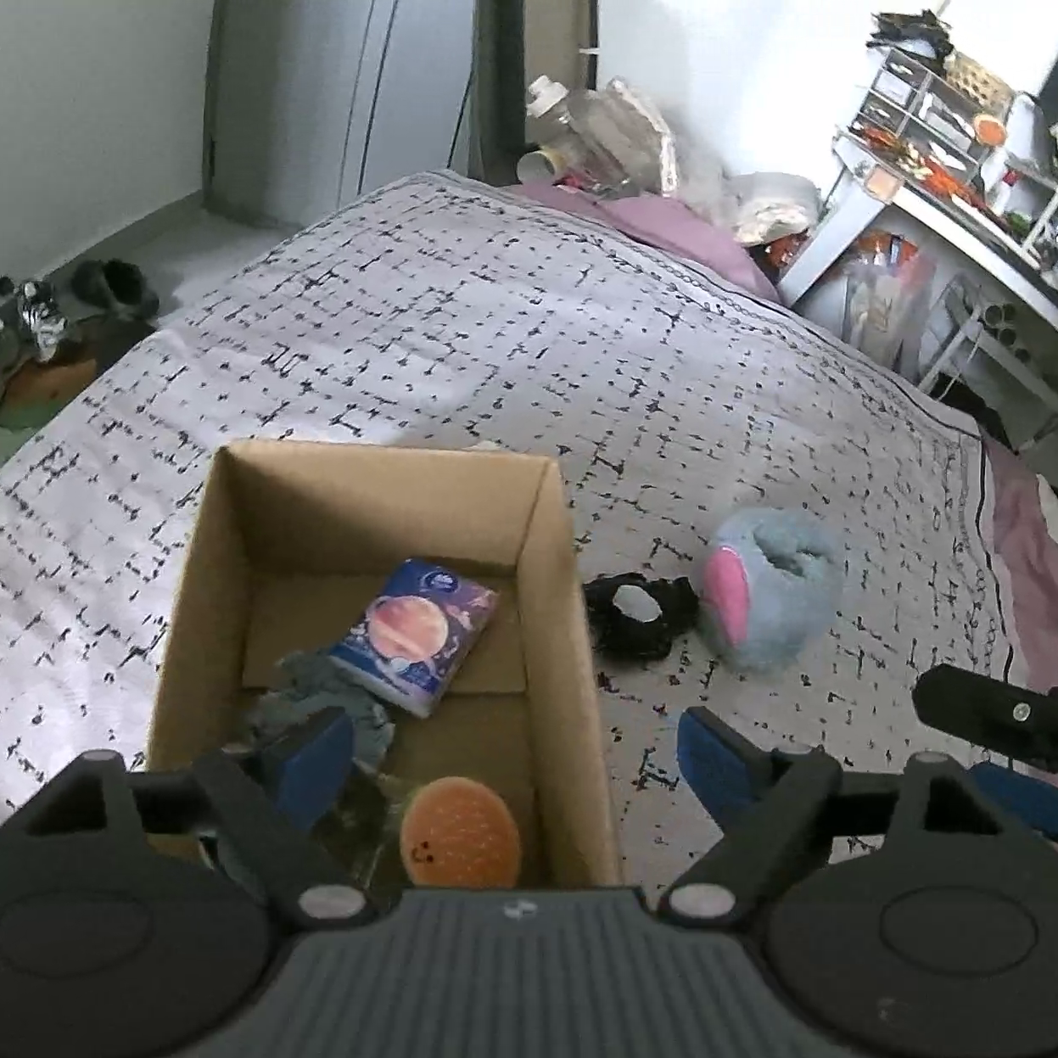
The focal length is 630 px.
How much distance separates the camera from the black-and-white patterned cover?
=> Roughly 49.1cm
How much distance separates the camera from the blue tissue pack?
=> Roughly 28.1cm
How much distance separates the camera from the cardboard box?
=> Roughly 29.3cm
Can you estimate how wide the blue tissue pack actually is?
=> Roughly 5.0cm
